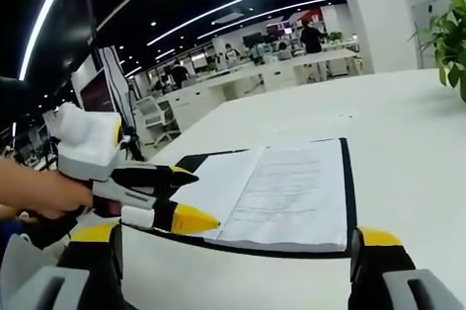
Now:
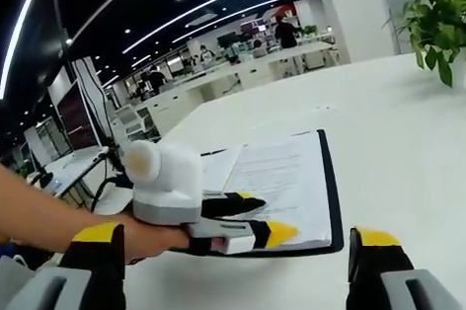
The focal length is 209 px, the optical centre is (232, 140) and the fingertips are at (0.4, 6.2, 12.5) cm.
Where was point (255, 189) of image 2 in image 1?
[276, 190]
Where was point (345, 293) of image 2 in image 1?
[347, 293]
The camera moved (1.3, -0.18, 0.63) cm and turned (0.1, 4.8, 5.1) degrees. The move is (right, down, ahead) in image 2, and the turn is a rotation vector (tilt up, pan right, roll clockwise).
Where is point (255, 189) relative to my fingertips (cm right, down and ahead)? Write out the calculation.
In image 1: (276, 190)
Lens distortion: small
With the camera's turn undone = (276, 190) rotated by (-0.1, -4.8, -5.1) degrees = (262, 186)
Parallax in x = 262 - 255 = 7 px, too small to triangulate
Estimated depth ≈ 35.0 cm
Right of the camera = (x - centre x) * depth / focal length = (255 - 232) * 35.0 / 209 = 3.9 cm
Down from the camera = (y - centre y) * depth / focal length = (189 - 140) * 35.0 / 209 = 8.2 cm
From the fingertips = (right, down, depth) - fingertips = (3.9, 8.2, 35.0) - (0.4, 6.2, 12.5) = (3.5, 2.0, 22.5) cm
Is that point where the fingertips would close? no
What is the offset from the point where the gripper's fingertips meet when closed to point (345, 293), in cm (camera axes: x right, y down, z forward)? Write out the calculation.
In image 1: (347, 293)
Lens distortion: too large to triangulate
Estimated depth ≈ 14.6 cm
Right of the camera ≈ 11.4 cm
Down from the camera ≈ 15.6 cm
From the fingertips = (right, down, depth) - fingertips = (11.4, 15.6, 14.6) - (0.4, 6.2, 12.5) = (11.0, 9.4, 2.1) cm
Is that point where the fingertips would close? no
